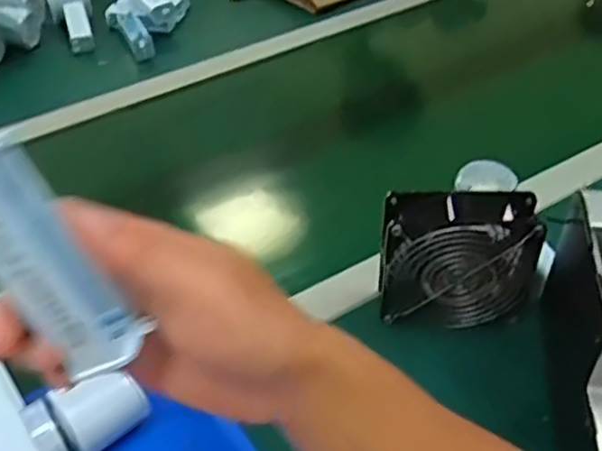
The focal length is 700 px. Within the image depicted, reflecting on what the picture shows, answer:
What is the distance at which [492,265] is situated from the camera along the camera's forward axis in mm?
559

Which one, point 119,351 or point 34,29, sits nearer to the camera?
point 119,351

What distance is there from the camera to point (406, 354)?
62.0 centimetres

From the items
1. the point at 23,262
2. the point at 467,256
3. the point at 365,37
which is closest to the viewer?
the point at 23,262

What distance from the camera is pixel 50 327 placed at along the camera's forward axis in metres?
0.276

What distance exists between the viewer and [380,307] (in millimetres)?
600

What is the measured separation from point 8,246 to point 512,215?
0.397 m

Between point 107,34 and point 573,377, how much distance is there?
2.700 feet

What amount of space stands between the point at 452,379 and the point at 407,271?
122mm

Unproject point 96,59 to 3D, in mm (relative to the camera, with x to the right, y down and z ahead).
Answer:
(-303, -246, 1027)

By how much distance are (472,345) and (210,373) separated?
38.1 cm

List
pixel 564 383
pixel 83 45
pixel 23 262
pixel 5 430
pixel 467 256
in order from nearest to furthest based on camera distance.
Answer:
pixel 23 262 < pixel 5 430 < pixel 467 256 < pixel 564 383 < pixel 83 45

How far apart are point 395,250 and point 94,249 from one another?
13.18 inches

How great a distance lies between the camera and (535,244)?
54.4 cm

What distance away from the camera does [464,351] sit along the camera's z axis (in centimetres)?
61.8

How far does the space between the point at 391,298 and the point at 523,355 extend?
0.420 feet

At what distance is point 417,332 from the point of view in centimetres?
60.9

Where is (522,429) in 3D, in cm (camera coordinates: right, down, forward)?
(19.6, 18.1, 63.4)

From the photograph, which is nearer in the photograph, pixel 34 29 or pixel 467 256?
pixel 467 256

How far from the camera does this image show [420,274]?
572mm

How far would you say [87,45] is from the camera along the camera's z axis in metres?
1.022

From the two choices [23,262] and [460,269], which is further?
[460,269]

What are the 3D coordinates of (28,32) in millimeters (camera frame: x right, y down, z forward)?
(-402, -285, 1018)
